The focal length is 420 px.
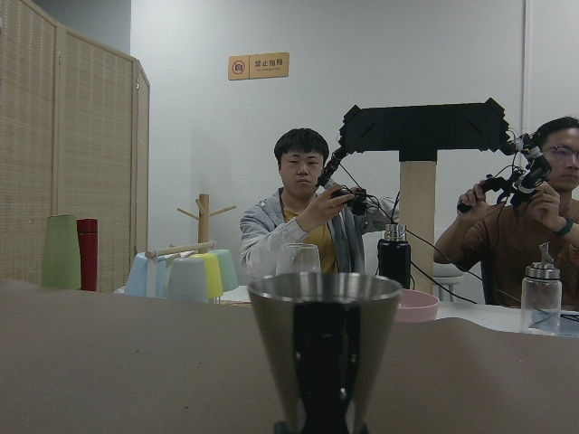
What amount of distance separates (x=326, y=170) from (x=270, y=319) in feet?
4.258

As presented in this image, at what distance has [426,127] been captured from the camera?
113.5 centimetres

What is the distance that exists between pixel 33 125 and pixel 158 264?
104.4cm

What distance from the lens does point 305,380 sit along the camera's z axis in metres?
0.142

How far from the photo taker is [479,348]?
0.467 meters

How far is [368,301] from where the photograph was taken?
0.458 ft

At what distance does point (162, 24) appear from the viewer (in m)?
2.875

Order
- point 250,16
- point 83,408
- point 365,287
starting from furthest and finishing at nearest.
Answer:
1. point 250,16
2. point 83,408
3. point 365,287

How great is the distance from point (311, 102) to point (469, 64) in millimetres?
917

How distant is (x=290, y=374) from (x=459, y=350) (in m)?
0.373

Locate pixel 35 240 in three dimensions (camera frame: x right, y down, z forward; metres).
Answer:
(-0.905, 0.074, 1.495)

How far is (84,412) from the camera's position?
0.303 m

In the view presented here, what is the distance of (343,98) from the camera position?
2.547 metres

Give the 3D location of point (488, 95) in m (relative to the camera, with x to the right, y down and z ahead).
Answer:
(1.106, -0.690, 2.337)

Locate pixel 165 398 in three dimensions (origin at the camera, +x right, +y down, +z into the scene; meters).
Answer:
(-0.098, 0.141, 0.330)

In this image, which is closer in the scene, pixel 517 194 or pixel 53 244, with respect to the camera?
pixel 53 244

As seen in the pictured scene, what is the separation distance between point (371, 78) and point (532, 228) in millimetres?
1400

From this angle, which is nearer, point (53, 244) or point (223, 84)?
point (53, 244)

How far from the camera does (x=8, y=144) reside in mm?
1360

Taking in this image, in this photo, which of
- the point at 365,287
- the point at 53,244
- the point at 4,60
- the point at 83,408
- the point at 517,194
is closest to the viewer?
the point at 365,287

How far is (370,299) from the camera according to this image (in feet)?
0.459

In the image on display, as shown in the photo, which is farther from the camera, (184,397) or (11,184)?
(11,184)

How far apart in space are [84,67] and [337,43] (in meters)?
1.479
